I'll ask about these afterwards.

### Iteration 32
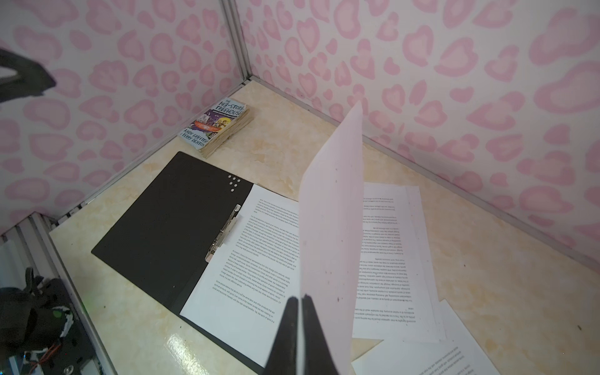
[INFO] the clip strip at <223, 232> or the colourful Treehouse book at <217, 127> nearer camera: The clip strip.
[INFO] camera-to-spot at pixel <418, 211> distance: 0.486 meters.

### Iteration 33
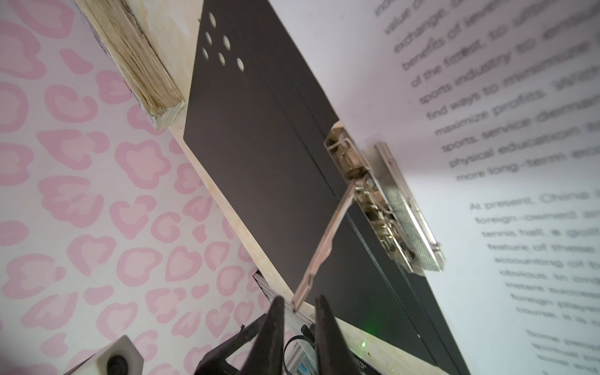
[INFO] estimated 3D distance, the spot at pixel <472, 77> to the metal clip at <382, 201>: 0.060 meters.
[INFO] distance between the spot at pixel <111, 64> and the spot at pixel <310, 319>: 0.559 meters.

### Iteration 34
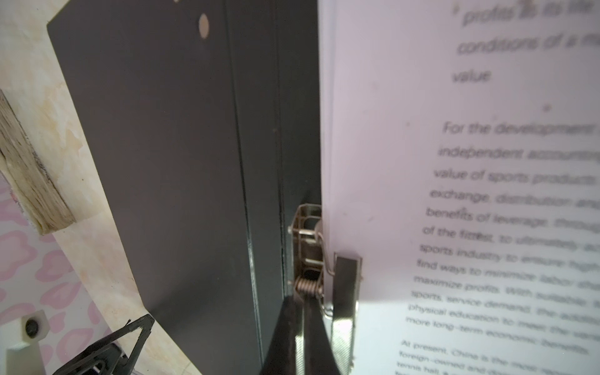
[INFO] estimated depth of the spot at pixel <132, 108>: 0.148 meters.
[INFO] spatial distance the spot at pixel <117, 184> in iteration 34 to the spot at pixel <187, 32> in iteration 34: 0.176 meters.
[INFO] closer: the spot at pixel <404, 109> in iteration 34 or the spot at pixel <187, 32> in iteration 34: The spot at pixel <404, 109> in iteration 34.
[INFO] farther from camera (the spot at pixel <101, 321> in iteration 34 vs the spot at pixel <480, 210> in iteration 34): The spot at pixel <101, 321> in iteration 34.
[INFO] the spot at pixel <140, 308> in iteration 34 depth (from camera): 0.359 meters.
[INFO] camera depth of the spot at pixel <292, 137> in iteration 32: 0.620 meters.
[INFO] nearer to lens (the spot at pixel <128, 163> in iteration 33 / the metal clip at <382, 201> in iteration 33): The metal clip at <382, 201> in iteration 33.
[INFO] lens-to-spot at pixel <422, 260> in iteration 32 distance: 0.435 meters.
